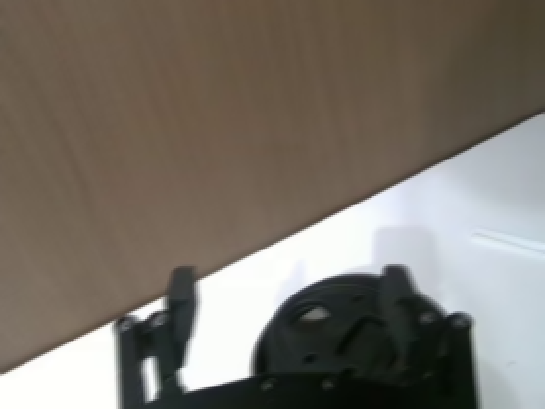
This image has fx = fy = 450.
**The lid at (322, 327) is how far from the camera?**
19.6 cm

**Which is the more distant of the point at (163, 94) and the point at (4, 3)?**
the point at (163, 94)

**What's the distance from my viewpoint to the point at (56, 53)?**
31.2 cm

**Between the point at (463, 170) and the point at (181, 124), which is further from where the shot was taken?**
the point at (463, 170)

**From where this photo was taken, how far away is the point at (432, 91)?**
47.0 cm

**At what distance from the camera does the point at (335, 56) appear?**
40.7 cm

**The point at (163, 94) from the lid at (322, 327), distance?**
23.8 cm

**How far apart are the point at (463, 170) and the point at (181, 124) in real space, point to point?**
30.1 cm

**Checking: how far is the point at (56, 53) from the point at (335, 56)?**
23.2 cm

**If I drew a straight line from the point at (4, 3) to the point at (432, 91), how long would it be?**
39.0 cm

